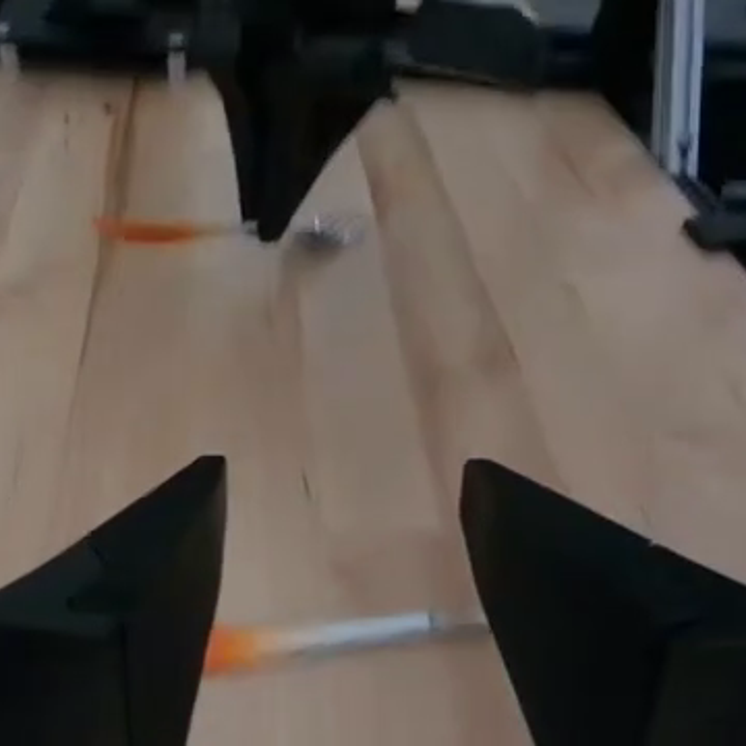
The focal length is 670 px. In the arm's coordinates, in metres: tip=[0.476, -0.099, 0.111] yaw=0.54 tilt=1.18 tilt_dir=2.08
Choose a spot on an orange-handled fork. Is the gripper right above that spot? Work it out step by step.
Orange-handled fork: pixel (320, 637)
Spot straight below the gripper: (295, 739)
Error right in the picture: about 0.007 m
Error up in the picture: about 0.026 m
Picture right, in the arm's axes = (cos(yaw), sin(yaw)) = (cos(0.54), sin(0.54)) = (0.858, 0.514)
Picture up, in the arm's axes = (-sin(yaw), cos(yaw)) = (-0.514, 0.858)
Move = error right * picture right + error up * picture up = 0.007 * (0.858, 0.514) + 0.026 * (-0.514, 0.858) = (-0.007, 0.026) m
Goal = tip + move = (0.476, -0.099) + (-0.007, 0.026) = (0.469, -0.073) m
Length of the move = sqrt((-0.007)^2 + 0.026^2) = 0.027 m
Lined up (within 0.02 m)? 0.027 >= 0.02, so no
